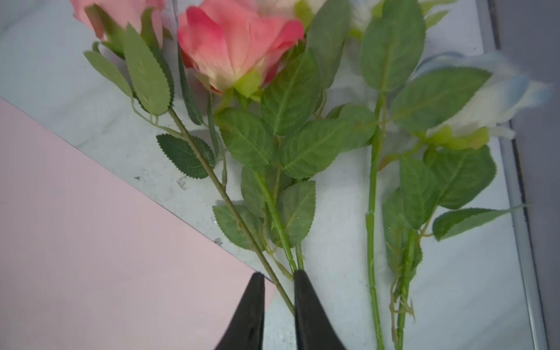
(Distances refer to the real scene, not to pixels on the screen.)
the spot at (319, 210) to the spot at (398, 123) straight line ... 0.087 meters
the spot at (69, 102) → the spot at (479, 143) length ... 0.318 meters
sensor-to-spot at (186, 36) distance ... 0.119 meters
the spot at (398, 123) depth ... 0.145 meters
